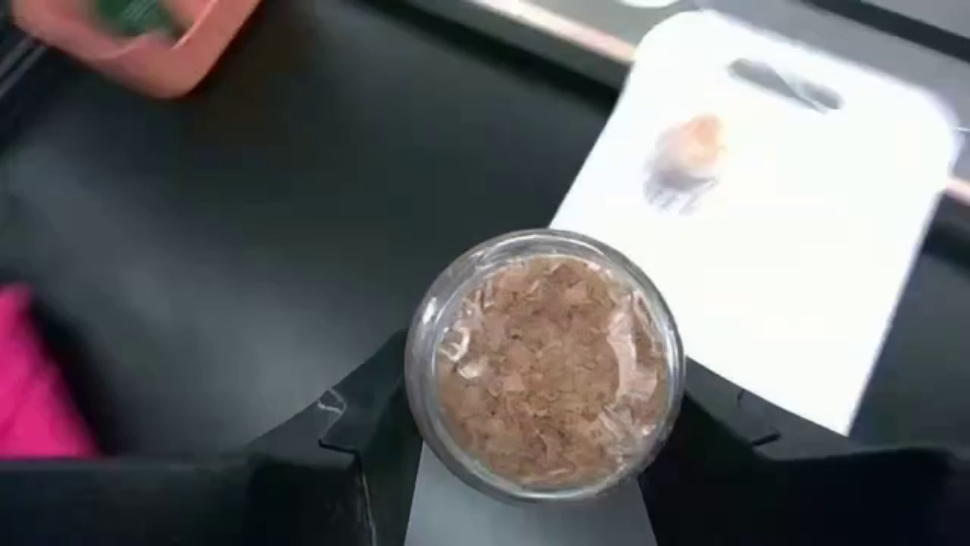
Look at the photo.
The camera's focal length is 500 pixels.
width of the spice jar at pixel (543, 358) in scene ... 4 cm
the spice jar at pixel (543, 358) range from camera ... 7 cm
